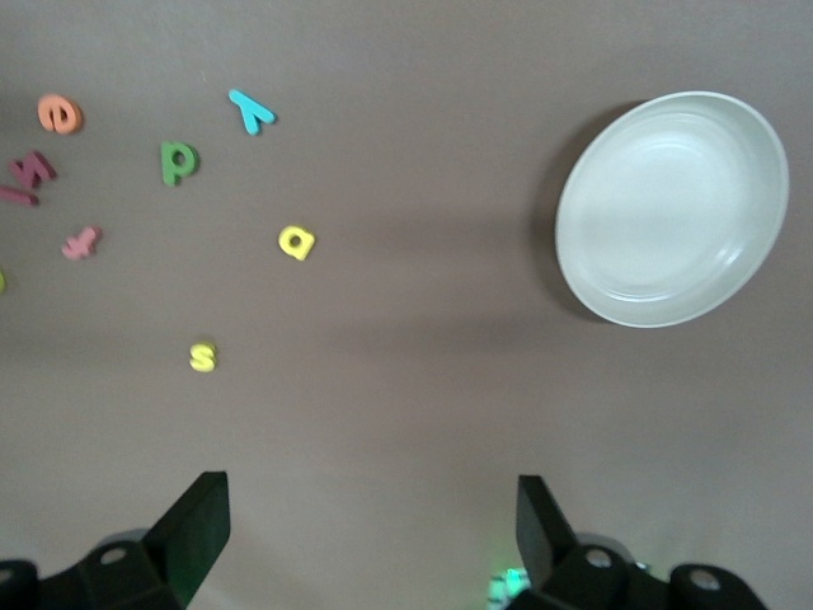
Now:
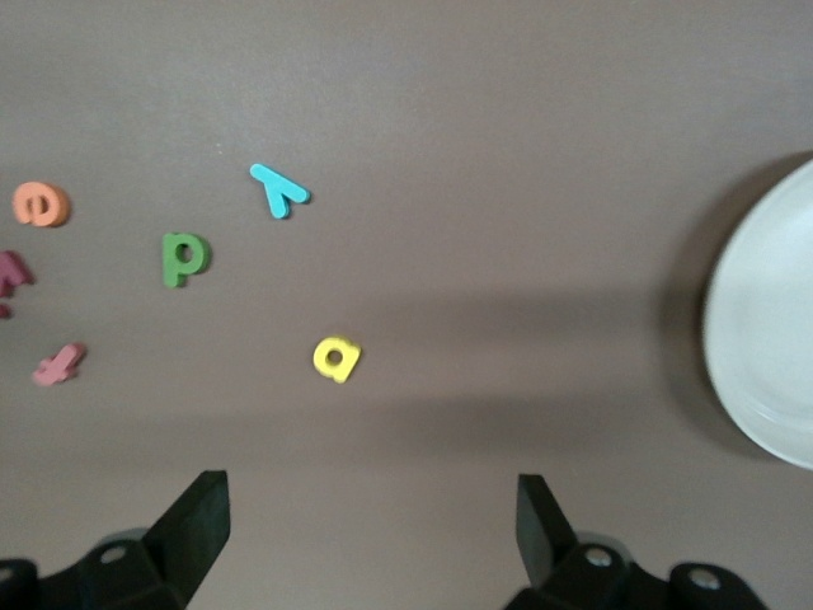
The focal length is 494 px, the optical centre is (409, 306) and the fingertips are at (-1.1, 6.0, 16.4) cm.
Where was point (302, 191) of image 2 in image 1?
[270, 113]
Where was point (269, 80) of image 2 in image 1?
[242, 21]
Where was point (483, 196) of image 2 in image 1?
[406, 123]
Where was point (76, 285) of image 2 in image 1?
[92, 181]
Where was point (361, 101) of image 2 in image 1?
[314, 42]
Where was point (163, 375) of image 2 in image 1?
[164, 254]
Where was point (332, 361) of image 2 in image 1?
[293, 244]
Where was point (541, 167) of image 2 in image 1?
[449, 102]
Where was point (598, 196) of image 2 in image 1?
[489, 127]
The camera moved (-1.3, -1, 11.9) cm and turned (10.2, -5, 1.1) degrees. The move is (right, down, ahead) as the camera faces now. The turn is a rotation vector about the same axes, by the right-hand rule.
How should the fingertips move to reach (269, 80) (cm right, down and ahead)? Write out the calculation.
In image 1: (242, 21)
Lens distortion: small
Corrected for the turn = (242, 21) rotated by (-10.2, 5, -1.1) degrees = (296, 136)
Disparity in y = 136 - 80 = 56 px
Pixels from centre = 136 - 306 = -170 px
Depth = (focal length · move down - pixels from centre · move ahead) / disparity = (494 · (-1) - (-170) · 11.9) / 56 = (-494 - (-2023)) / 56 = 1529 / 56 = 27.3 cm
Right of the camera = (x - centre x) · depth / focal length = (269 - 409) · 27.3 / 494 = -7.7 cm
Down from the camera = (y - centre y) · depth / focal length = (80 - 306) · 27.3 / 494 = -12.5 cm
From the fingertips = (right, down, depth) - fingertips = (-7.7, -12.5, 27.3) - (-1.1, 6.0, 16.4) = (-6.6, -18.5, 10.9) cm
If I closed now, would that point be between the fingertips? no
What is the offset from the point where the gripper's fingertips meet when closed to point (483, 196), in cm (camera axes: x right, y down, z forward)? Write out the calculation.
In image 1: (406, 123)
Lens distortion: small
Corrected for the turn = (406, 123) rotated by (-10.2, 5, -1.1) degrees = (446, 217)
Disparity in x = 446 - 483 = -37 px
Pixels from centre = 446 - 409 = 37 px
Depth = (focal length · move right - pixels from centre · move ahead) / disparity = (494 · (-1.3) - 37 · 11.9) / (-37) = (-642.2 - 440.3) / (-37) = -1082.5 / (-37) = 29.3 cm
Right of the camera = (x - centre x) · depth / focal length = (483 - 409) · 29.3 / 494 = 4.4 cm
Down from the camera = (y - centre y) · depth / focal length = (196 - 306) · 29.3 / 494 = -6.5 cm
From the fingertips = (right, down, depth) - fingertips = (4.4, -6.5, 29.3) - (-1.1, 6.0, 16.4) = (5.5, -12.5, 12.9) cm
If I closed now, would that point be between the fingertips? no
